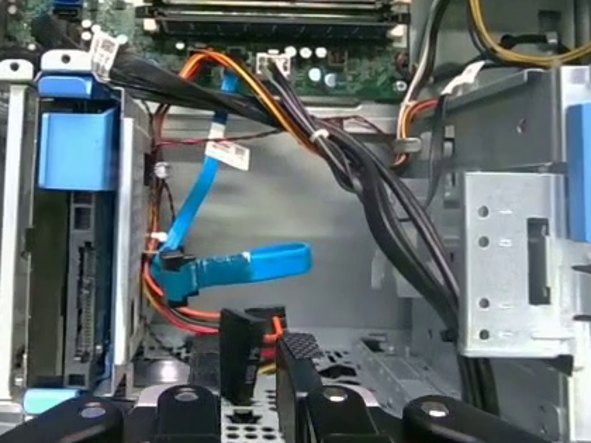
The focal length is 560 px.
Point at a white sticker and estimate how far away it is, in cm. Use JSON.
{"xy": [228, 152], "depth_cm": 28.7}
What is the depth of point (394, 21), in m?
0.320
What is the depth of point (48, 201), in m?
0.194
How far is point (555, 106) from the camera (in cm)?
19.2
